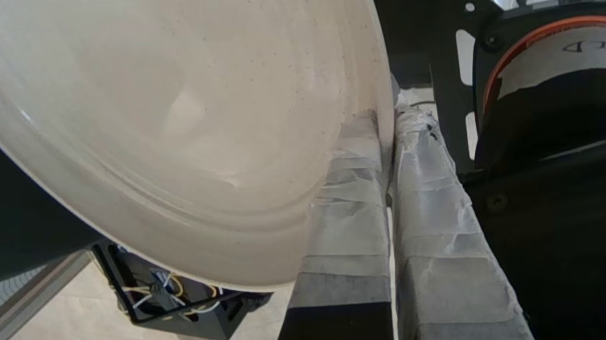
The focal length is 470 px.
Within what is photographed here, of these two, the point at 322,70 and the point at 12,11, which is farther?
the point at 12,11

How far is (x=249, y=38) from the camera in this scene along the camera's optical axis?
0.179 meters

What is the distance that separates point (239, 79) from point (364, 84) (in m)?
0.067

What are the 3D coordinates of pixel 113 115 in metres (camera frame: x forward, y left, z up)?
(0.231, 0.090, 0.026)

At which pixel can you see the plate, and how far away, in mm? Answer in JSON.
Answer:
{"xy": [121, 66], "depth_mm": 217}

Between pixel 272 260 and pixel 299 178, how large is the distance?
0.039 meters

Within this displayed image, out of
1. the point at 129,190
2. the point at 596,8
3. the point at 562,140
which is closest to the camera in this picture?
the point at 562,140

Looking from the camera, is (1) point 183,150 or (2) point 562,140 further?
(1) point 183,150

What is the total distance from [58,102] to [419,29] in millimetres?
184

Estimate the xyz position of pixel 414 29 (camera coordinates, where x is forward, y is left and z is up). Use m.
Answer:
(0.248, -0.062, 0.077)

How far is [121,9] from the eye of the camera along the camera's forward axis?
20.0cm

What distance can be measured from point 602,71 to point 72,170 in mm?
231

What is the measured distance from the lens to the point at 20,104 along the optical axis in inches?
8.87

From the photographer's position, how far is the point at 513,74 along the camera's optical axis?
7.30 inches

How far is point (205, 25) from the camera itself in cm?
18.7

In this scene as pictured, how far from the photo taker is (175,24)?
7.62 inches

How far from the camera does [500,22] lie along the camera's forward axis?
217mm

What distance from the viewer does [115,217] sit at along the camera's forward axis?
0.768 ft
